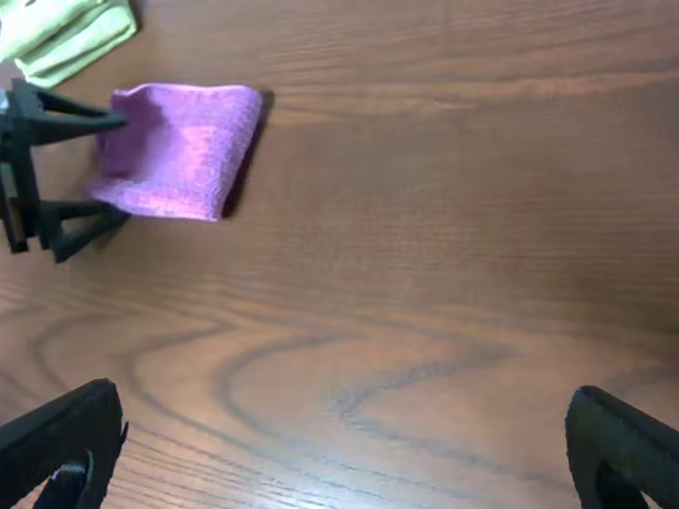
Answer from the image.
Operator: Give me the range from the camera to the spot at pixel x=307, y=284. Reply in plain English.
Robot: The depth of the spot at pixel x=307, y=284 is 33.5 cm.
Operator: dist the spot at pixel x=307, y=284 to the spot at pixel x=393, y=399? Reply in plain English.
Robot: As the crow flies, the spot at pixel x=307, y=284 to the spot at pixel x=393, y=399 is 10.2 cm.
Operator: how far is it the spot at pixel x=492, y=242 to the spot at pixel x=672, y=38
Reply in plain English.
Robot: The distance of the spot at pixel x=492, y=242 from the spot at pixel x=672, y=38 is about 18.4 cm.
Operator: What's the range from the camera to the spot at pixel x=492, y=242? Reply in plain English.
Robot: In this image, the depth of the spot at pixel x=492, y=242 is roughly 29.7 cm.
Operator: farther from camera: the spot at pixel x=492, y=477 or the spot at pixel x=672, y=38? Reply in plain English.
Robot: Of the spot at pixel x=492, y=477 and the spot at pixel x=672, y=38, the more remote from the camera is the spot at pixel x=672, y=38.
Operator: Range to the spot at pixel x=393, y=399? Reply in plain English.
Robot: The distance between the lens and the spot at pixel x=393, y=399 is 28.3 cm.
